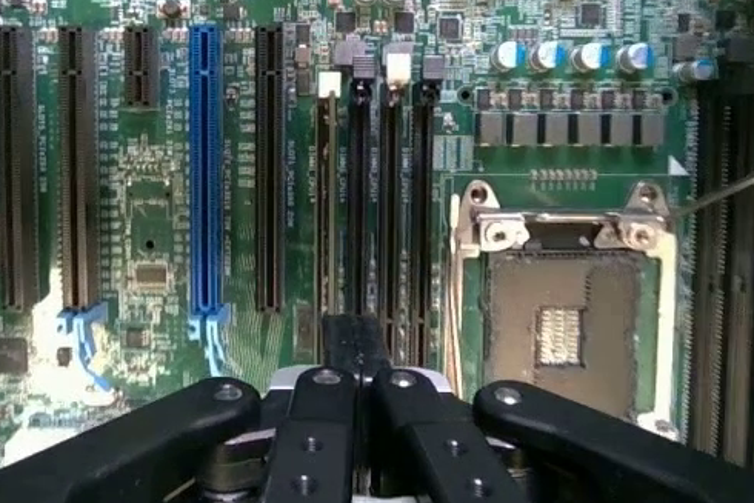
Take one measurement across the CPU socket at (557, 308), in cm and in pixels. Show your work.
Physical span: about 6.5 cm
Edge pixels: (480, 308), (674, 308)
Span in pixels = 674 - 480 = 194 px
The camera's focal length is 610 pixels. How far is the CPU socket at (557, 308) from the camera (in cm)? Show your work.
Depth = focal length * physical span / span in pixels = 610 * 6.5 / 194 = 20.4 cm
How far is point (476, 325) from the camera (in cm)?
19.8
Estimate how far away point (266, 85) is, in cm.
18.4
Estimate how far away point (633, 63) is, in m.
0.187
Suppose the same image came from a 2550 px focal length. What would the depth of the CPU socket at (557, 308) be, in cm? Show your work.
Depth = focal length * physical span / span in pixels = 2550 * 6.5 / 194 = 85.4 cm
